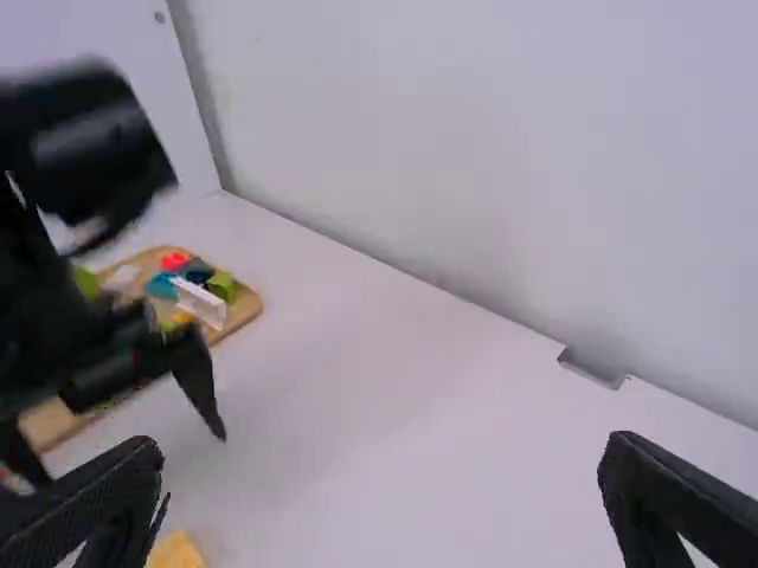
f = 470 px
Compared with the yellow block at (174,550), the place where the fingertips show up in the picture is higher.
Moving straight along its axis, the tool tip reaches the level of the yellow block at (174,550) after 15.3 cm.
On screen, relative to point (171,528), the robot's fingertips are higher.
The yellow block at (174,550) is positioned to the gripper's left.
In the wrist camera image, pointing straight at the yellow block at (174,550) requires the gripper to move down.
